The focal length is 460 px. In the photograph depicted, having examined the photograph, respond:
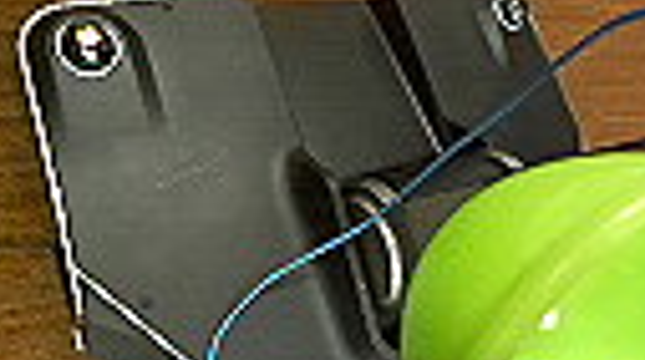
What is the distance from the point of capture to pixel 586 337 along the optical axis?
149mm

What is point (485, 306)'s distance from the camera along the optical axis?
0.339ft

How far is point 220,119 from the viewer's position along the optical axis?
45.8 cm

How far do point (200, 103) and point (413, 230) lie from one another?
0.241m

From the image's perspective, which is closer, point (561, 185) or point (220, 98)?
point (561, 185)

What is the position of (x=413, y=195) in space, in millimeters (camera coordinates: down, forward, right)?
(13, 401, 80)

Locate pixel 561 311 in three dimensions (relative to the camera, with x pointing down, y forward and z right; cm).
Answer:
(4.4, 15.1, 7.9)

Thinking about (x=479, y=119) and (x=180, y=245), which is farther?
(x=479, y=119)

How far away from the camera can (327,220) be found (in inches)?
16.82

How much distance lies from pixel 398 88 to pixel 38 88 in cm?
39.5

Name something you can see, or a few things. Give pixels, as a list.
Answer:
- lime-green bowl (586, 286)

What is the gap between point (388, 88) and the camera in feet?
1.929

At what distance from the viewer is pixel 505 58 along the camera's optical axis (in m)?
0.638

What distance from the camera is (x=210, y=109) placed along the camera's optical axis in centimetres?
45.8

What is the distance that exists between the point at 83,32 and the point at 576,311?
435 mm

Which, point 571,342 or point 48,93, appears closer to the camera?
point 571,342

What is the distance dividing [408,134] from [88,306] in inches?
15.41

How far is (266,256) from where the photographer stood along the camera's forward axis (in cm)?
42.9
